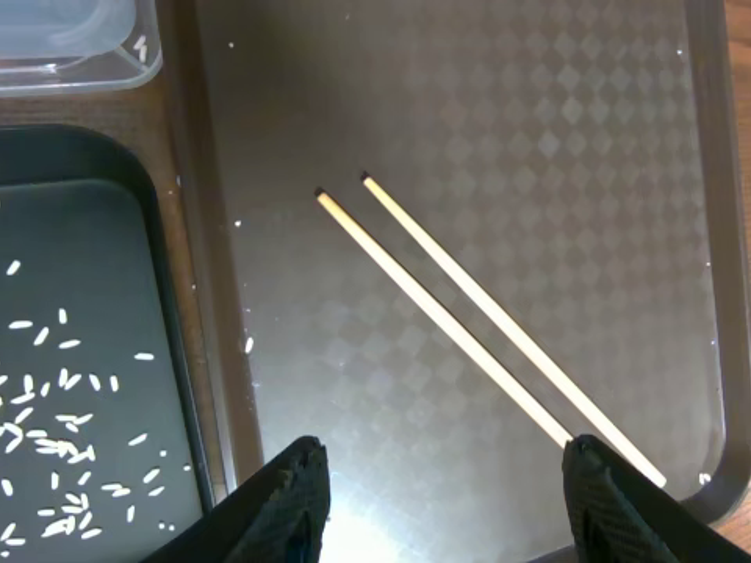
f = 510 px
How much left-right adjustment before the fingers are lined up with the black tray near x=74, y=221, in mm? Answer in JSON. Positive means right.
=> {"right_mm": -138}
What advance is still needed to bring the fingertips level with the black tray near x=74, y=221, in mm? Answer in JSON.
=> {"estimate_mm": 110}
